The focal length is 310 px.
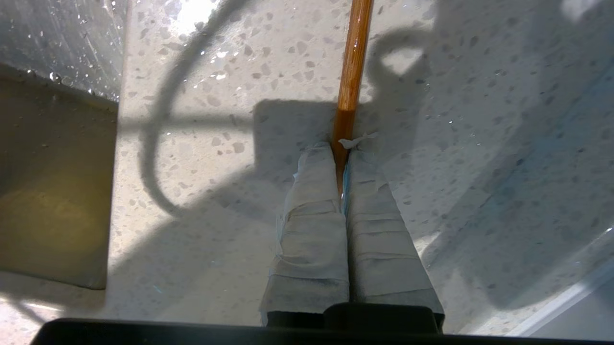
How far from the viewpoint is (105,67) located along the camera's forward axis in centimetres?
31.0

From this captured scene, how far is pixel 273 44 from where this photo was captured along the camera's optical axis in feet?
0.341

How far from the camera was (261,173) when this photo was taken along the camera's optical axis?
0.132 metres

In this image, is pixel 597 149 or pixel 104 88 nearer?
pixel 597 149

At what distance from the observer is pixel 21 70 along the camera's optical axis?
30.9cm

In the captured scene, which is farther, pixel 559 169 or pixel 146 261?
pixel 146 261

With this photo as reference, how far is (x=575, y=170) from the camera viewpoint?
0.368 ft

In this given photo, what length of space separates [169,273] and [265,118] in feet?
0.349

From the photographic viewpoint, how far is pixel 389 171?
132 millimetres

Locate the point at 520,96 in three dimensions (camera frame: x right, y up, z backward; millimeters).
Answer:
(79, 29, -114)

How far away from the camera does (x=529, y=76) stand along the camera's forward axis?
0.110 m

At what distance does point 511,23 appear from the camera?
10.1 centimetres

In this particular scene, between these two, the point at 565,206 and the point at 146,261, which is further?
the point at 146,261

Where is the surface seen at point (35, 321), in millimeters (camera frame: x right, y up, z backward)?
(-168, -91, -189)

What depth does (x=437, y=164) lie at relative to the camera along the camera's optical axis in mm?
130

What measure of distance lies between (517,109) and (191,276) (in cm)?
17.3

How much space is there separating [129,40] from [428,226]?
14.4 cm

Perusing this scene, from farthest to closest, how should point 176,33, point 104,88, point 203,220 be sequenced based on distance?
point 104,88
point 203,220
point 176,33

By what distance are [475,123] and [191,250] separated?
0.469 ft

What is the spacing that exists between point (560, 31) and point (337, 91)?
0.077 metres

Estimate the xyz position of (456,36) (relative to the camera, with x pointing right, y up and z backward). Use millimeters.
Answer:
(50, 46, -103)

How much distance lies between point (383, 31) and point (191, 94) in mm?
71

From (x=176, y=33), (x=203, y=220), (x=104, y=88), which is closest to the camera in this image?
(x=176, y=33)
